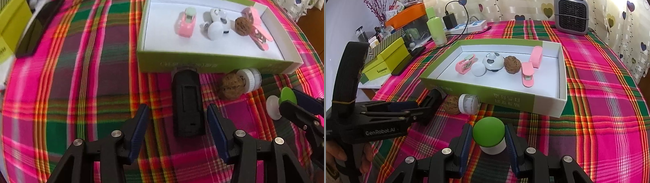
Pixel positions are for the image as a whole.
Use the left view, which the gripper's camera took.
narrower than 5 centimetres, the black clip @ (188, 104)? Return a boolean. True
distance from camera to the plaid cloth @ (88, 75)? Roughly 13.3 centimetres.
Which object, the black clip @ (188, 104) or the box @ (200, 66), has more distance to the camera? The box.
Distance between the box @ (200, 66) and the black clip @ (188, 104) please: Roughly 4.4 centimetres.
